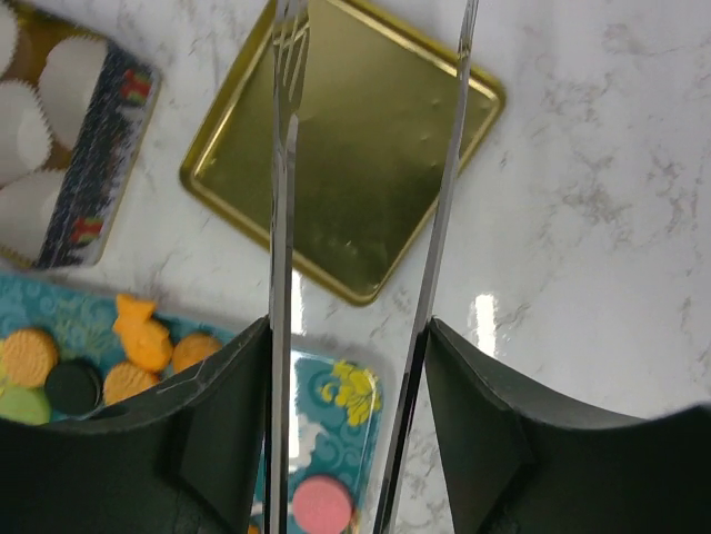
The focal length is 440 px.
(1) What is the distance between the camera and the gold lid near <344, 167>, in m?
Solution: Around 0.304 m.
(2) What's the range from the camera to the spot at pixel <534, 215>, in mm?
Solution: Roughly 285 mm from the viewpoint.
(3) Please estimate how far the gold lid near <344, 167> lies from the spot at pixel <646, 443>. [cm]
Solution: roughly 27.9 cm
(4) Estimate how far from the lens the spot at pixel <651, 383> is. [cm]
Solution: That's 27.8 cm.
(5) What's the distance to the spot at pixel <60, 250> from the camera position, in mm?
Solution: Somewhere near 307 mm.
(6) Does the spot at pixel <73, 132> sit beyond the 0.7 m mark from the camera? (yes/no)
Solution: no
